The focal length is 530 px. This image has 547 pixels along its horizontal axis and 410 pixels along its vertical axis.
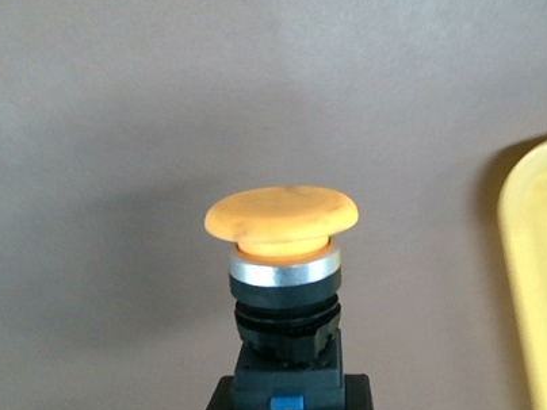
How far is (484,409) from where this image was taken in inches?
13.89

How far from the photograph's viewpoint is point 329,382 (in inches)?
5.05

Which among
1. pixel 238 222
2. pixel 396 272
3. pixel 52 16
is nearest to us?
pixel 238 222

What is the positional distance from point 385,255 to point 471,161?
0.258ft

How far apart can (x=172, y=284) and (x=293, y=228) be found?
223mm

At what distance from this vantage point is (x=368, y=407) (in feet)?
0.440

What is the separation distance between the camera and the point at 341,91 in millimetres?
303

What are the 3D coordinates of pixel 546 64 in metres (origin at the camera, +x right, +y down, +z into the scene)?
(0.162, -0.084, 0.296)

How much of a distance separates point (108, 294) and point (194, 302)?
5.2cm

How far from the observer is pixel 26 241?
327 mm

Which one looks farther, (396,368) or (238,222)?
(396,368)

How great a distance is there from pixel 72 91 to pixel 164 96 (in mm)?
50

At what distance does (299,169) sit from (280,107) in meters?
0.038

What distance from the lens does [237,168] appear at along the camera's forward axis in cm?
31.5

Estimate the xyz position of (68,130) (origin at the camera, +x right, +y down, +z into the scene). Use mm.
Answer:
(-115, -42, 311)

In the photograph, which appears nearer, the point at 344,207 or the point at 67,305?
the point at 344,207

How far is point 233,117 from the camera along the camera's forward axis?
12.10 inches

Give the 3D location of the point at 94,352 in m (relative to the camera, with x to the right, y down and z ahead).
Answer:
(-0.113, 0.094, 0.345)

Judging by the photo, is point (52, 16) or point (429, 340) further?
point (429, 340)

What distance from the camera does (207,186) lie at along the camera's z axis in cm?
31.7

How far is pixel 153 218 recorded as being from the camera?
32.3 centimetres

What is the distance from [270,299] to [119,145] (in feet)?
0.696

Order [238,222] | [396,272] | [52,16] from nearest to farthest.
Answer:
1. [238,222]
2. [52,16]
3. [396,272]
